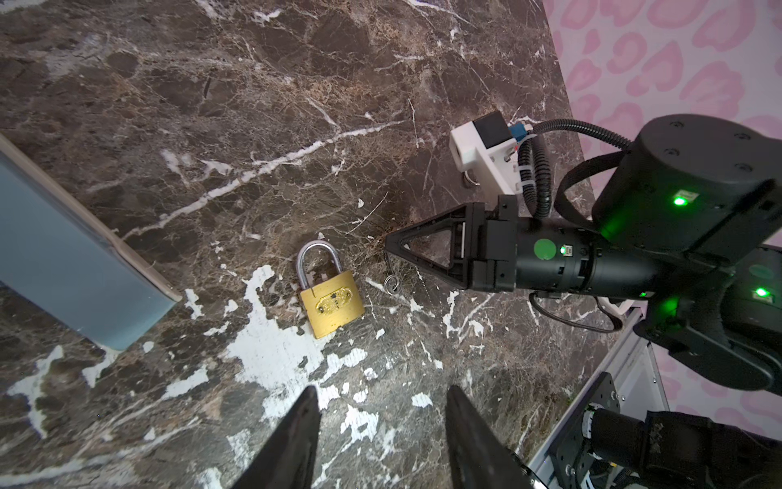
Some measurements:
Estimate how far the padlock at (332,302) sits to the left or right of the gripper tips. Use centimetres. 3.7 centimetres left
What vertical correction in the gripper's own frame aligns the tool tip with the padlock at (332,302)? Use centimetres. 5.4 centimetres down
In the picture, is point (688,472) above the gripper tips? no
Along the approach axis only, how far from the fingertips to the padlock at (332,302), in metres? 0.121 metres
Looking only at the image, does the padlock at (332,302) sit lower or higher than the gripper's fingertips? higher
